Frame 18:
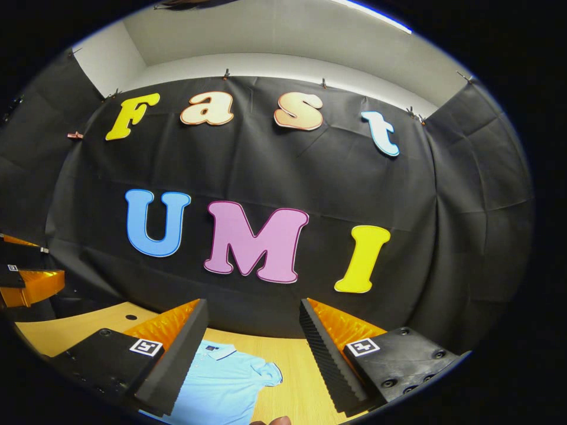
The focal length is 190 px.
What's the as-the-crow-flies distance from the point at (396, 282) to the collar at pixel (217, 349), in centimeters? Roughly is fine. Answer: 77 cm
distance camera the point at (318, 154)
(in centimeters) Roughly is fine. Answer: 67 cm
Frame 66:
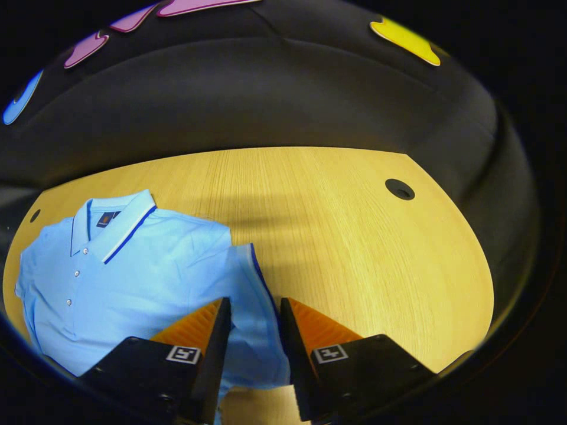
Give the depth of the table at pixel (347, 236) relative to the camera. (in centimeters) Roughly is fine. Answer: 19 cm
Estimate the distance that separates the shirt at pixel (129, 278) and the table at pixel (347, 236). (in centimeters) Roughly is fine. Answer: 24 cm
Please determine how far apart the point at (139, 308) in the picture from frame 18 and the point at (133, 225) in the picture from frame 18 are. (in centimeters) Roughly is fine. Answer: 47 cm
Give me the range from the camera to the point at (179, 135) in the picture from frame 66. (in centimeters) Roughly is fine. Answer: 27 cm
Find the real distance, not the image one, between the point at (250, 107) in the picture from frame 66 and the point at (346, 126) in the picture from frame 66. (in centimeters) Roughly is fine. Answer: 17 cm
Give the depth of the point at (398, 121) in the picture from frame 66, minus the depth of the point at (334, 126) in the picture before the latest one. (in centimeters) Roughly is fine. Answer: -41 cm
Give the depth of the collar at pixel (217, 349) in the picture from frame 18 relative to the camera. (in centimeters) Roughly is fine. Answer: 48 cm
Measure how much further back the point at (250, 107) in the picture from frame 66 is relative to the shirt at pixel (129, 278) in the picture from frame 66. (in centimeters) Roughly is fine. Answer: 12 cm
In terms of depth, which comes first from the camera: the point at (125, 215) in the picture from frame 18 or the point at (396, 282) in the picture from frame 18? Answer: The point at (125, 215) in the picture from frame 18
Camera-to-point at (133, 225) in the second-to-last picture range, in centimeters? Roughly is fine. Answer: 57 cm
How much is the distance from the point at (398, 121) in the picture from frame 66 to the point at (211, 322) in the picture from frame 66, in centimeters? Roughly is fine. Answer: 45 cm
